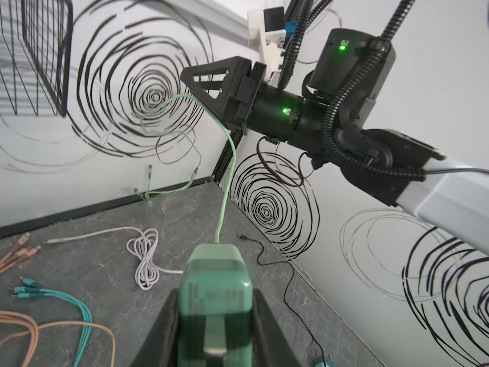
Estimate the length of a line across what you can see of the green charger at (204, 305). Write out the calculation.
Actual size ~ 2.6 cm
Edges: (178, 305), (252, 305)
Size in pixels = 252 - 178 = 74 px
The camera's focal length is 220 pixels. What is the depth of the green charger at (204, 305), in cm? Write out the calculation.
Distance = focal length * actual size / size in pixels = 220 * 2.6 / 74 = 7.7 cm
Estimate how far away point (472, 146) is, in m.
0.390
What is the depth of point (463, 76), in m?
0.387
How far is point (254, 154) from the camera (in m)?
0.704
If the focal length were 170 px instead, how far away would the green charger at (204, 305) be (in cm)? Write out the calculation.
Distance = focal length * actual size / size in pixels = 170 * 2.6 / 74 = 6.0 cm
